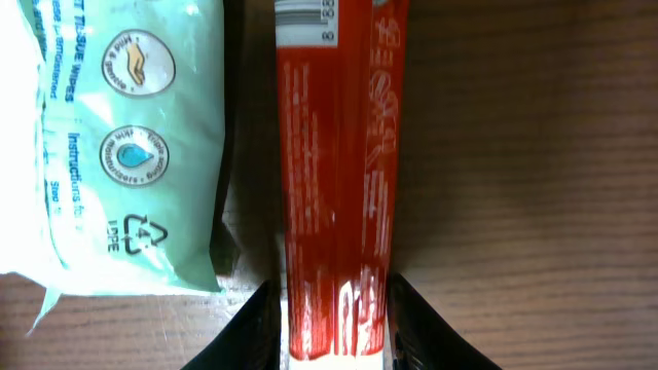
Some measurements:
the spot at pixel x=131, y=339 observed depth:
0.104m
viewer distance to the spot at pixel x=331, y=199:
0.080m
the spot at pixel x=479, y=239 z distance from camera:
0.098m
camera range to the spot at pixel x=206, y=192:
0.080m
camera-to-spot at pixel x=385, y=79 distance:
0.074m
camera-nearest of the spot at pixel x=153, y=123 and the spot at pixel x=276, y=260:
the spot at pixel x=153, y=123
